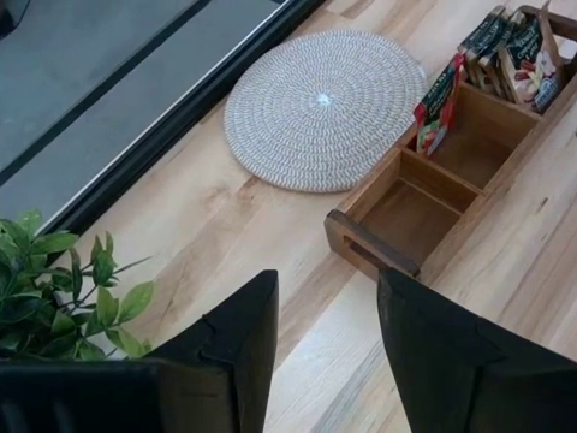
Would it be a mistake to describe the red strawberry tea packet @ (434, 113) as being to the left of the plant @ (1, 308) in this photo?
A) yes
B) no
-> A)
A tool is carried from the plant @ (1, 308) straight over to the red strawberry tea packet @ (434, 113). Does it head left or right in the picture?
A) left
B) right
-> B)
